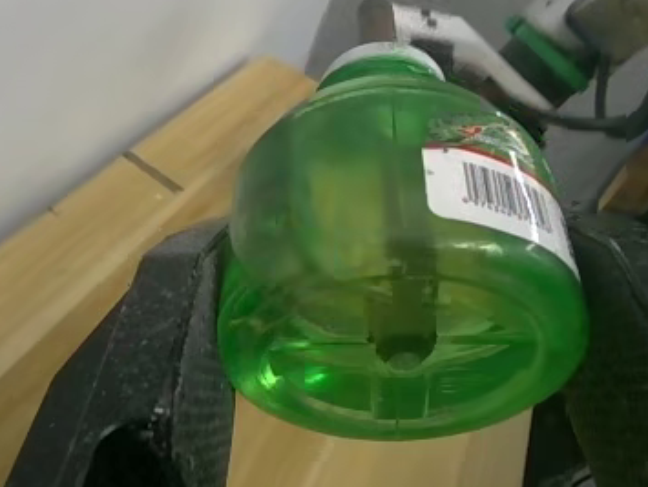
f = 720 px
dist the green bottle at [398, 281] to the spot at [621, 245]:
3 cm
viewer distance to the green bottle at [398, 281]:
7 cm
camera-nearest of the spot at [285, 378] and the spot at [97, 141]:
The spot at [285, 378]
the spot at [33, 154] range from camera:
36 cm
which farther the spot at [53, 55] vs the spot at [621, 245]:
The spot at [53, 55]
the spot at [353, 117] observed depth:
9 cm
